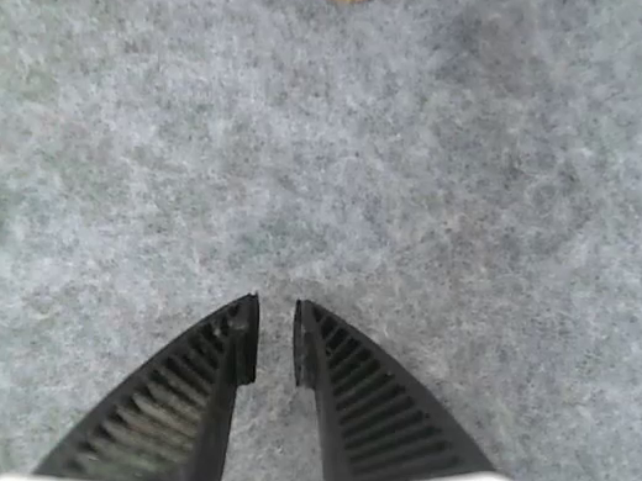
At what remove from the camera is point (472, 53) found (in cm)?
14.9

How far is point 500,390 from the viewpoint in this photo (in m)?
0.14

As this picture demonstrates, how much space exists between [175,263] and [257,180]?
0.095ft

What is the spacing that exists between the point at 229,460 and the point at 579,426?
0.293ft

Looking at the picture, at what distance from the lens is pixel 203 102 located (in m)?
0.14

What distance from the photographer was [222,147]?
14.1cm

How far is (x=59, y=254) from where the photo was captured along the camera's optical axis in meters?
0.14

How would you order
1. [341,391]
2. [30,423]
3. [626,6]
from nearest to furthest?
1. [341,391]
2. [30,423]
3. [626,6]

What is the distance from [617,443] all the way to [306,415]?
0.267 ft

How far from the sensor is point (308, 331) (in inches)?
4.61

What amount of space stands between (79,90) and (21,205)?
0.03m

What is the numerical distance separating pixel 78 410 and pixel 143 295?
3.1 centimetres

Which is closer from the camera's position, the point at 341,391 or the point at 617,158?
the point at 341,391

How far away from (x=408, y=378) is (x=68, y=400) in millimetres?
82

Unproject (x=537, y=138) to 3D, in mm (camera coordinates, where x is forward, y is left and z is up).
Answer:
(149, -58, 27)

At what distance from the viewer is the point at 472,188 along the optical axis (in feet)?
0.48

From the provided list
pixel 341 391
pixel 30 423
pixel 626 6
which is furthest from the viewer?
pixel 626 6

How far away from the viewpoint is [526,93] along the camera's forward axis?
149mm

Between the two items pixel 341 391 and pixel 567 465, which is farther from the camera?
pixel 567 465

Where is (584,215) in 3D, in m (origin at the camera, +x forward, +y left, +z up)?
(0.149, -0.070, 0.007)

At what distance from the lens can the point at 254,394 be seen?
0.450 ft

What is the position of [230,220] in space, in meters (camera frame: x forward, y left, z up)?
(0.140, 0.023, 0.005)

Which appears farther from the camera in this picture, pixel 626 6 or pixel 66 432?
pixel 626 6
